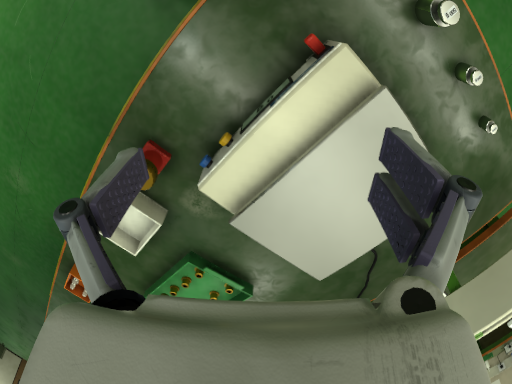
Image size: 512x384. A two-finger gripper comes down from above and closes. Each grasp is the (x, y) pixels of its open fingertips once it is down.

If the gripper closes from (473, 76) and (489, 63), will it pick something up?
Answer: No

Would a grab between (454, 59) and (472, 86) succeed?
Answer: Yes

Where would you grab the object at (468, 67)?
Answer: [[460, 88], [468, 57]]

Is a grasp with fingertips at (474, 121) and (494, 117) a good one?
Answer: Yes

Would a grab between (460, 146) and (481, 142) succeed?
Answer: No

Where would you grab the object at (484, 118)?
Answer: [[479, 134], [489, 111]]

